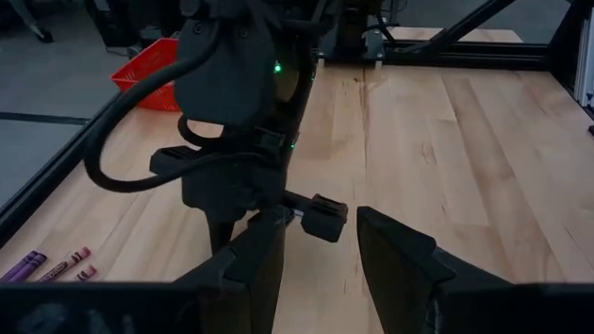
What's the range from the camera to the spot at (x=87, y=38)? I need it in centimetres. 272.8 centimetres.
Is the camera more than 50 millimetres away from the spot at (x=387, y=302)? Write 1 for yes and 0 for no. 1
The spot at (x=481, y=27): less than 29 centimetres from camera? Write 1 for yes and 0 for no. 0
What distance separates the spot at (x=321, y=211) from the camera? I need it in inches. 9.6 inches.
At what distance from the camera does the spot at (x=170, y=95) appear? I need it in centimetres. 47.0 centimetres.
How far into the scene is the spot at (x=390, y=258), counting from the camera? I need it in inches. 3.1 inches.
